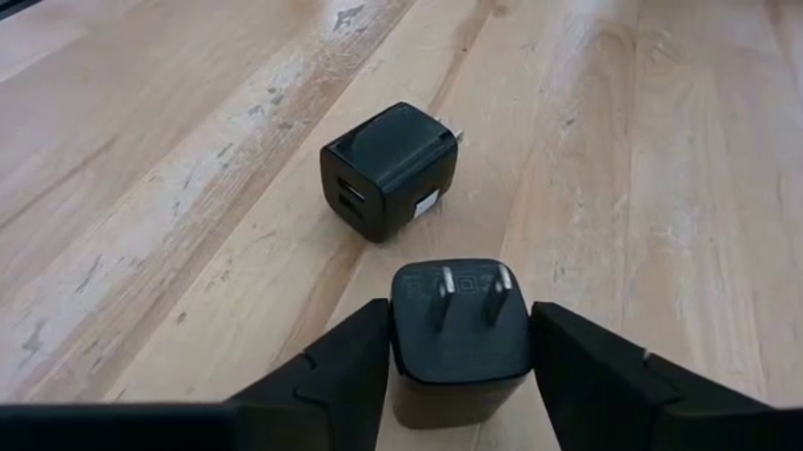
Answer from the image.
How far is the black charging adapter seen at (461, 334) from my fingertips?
1.4 centimeters
